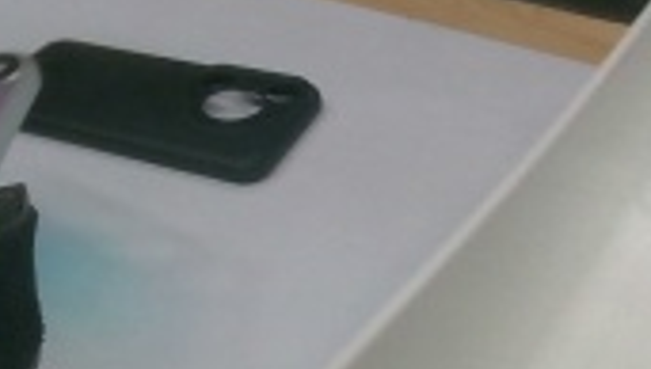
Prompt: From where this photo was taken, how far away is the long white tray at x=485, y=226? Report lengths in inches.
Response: 7.3

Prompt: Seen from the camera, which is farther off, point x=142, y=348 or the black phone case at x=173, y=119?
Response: black phone case at x=173, y=119

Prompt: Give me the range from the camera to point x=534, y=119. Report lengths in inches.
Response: 15.4

